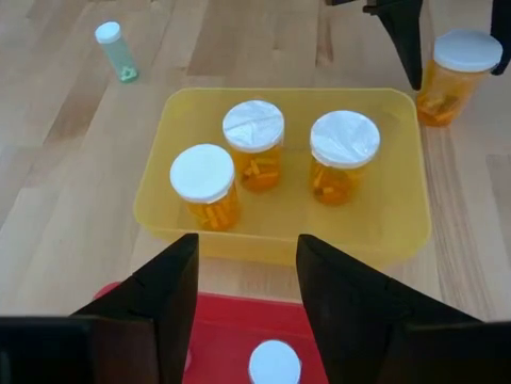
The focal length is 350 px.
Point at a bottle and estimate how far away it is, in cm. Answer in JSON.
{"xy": [108, 33], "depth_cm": 35.2}
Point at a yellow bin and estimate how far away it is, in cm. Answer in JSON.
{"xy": [377, 227], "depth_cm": 27.0}
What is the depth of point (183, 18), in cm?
45.0
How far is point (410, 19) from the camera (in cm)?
24.8
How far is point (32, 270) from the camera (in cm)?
30.3
